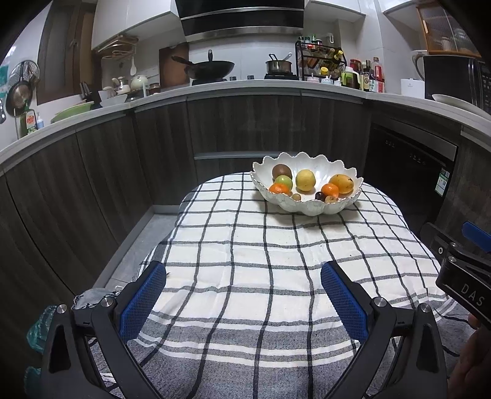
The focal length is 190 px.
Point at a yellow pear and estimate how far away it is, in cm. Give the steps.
Position in the image: (306, 180)
Edge pixels: (305, 169), (305, 191)
Size in pixels = 191 − 169 = 22 px
True size ≈ 5.6 cm
Distance = focal length × true size / size in pixels = 190 × 5.6 / 22 = 48.4 cm
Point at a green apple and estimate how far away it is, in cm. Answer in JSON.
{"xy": [283, 181], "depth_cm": 44.6}
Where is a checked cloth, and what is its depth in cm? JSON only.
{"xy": [245, 245], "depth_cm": 33.4}
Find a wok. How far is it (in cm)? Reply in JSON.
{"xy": [208, 69], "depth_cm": 89.1}
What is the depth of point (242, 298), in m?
0.241
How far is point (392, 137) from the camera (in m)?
0.600
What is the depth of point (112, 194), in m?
0.823
